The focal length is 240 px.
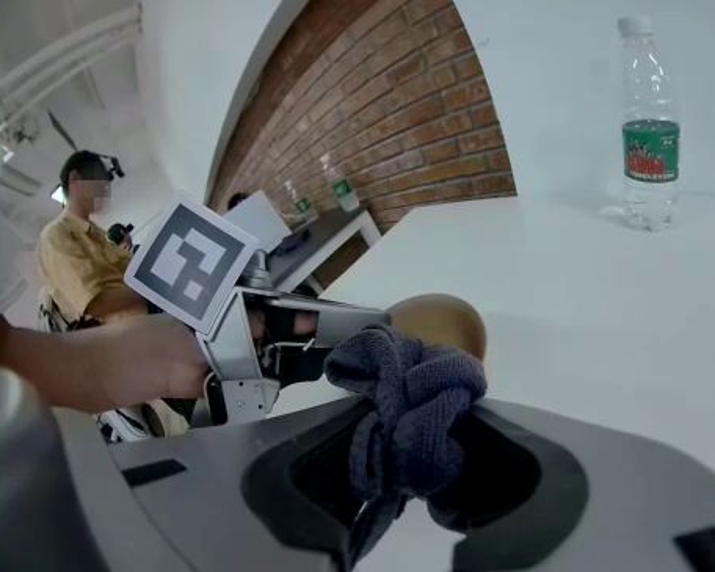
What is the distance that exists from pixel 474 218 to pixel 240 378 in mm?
379

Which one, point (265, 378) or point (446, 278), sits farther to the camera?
point (446, 278)

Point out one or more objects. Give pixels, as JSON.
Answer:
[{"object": "water bottle", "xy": [648, 110]}]

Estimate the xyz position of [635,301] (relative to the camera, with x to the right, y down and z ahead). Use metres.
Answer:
(0.226, 0.016, 0.111)

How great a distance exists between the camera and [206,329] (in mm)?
121

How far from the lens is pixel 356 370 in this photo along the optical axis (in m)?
0.102

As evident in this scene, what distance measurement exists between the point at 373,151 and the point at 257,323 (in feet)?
2.377

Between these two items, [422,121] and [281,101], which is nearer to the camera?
[422,121]

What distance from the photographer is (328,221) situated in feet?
3.169

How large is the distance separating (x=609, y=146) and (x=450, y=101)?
0.386 meters

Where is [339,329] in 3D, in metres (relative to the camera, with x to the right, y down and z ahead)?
(-0.014, 0.033, 0.180)

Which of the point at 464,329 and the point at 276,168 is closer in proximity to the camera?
the point at 464,329

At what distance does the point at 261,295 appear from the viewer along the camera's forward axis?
147mm

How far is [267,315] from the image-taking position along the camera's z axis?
0.159 metres

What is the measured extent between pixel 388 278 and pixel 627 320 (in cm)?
30.0

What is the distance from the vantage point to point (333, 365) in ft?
0.357

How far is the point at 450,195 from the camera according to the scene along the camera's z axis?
0.623 m

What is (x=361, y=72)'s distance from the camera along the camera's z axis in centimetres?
53.0
